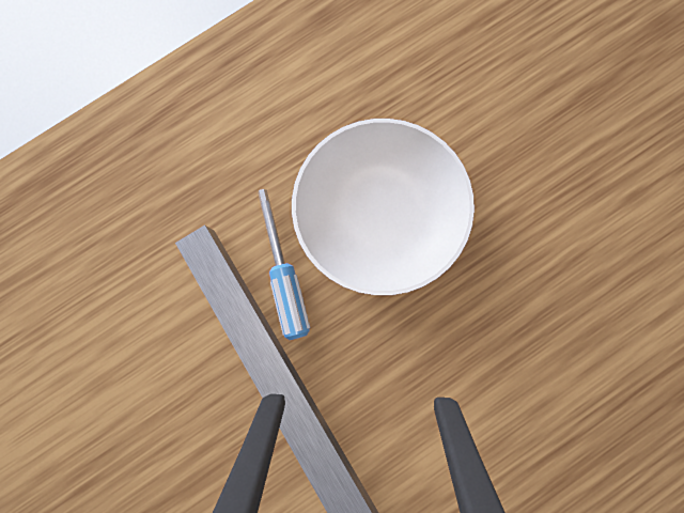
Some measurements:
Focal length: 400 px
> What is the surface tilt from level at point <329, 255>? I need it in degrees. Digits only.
43
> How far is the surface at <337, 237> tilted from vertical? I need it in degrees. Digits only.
68
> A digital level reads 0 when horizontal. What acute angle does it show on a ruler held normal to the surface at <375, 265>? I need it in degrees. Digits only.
62
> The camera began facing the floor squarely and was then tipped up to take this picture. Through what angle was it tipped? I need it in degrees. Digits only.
8
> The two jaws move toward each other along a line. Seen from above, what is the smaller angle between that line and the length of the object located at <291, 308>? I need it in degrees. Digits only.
75
